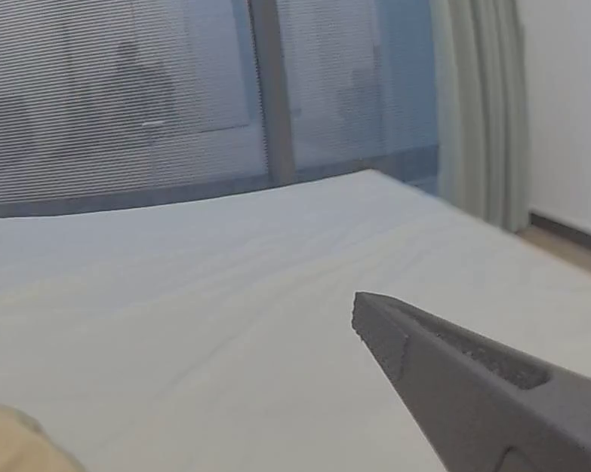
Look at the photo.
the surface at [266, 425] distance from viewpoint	53 cm
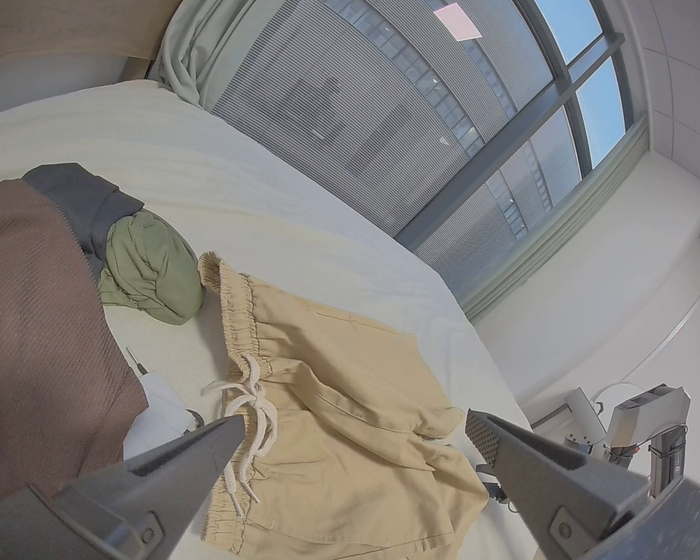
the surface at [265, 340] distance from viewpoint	20 cm
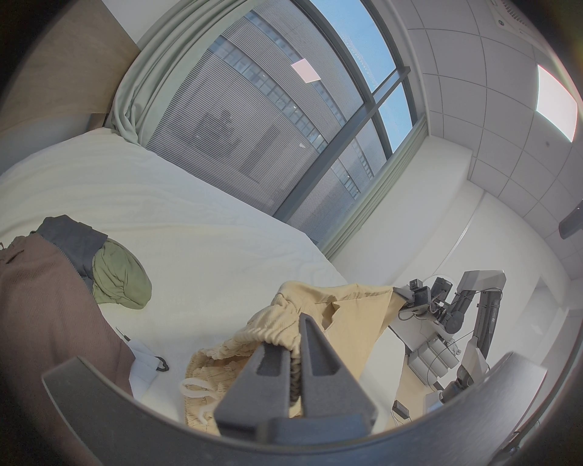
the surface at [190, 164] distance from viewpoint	98 cm
